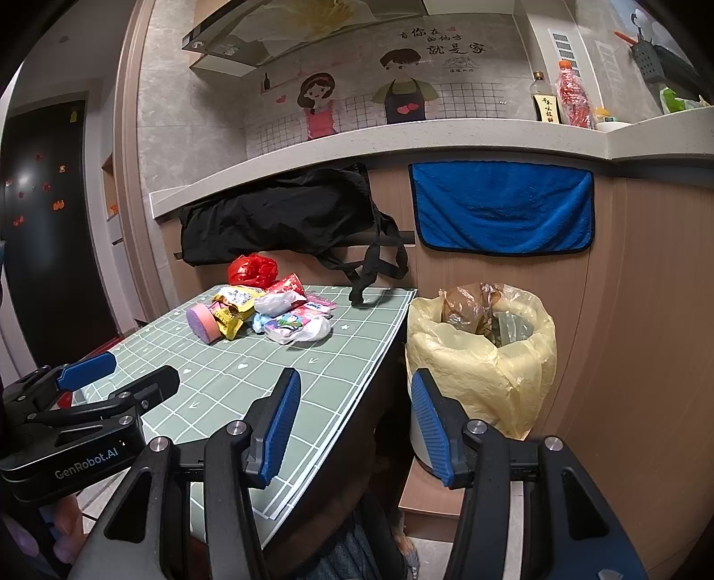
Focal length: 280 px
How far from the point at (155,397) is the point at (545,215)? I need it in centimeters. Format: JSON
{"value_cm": 56.7}
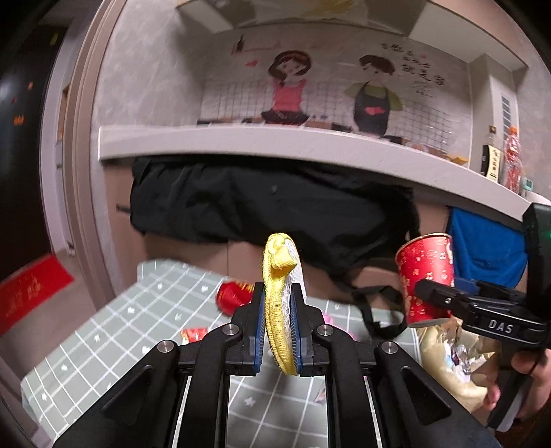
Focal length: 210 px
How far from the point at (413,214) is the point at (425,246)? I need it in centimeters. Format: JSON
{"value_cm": 15.1}
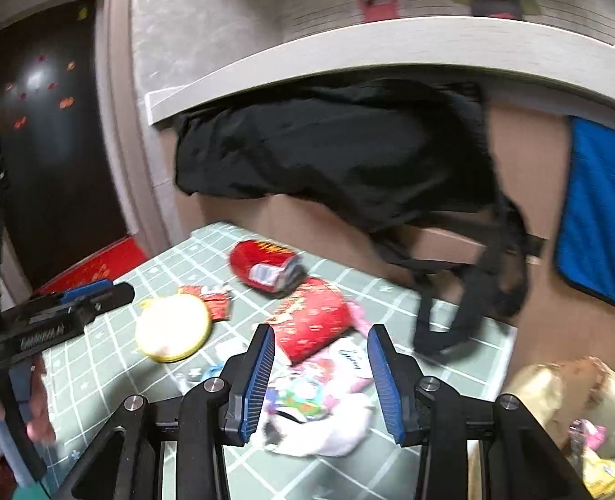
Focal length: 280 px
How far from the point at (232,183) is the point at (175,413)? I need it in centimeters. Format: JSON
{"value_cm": 48.0}
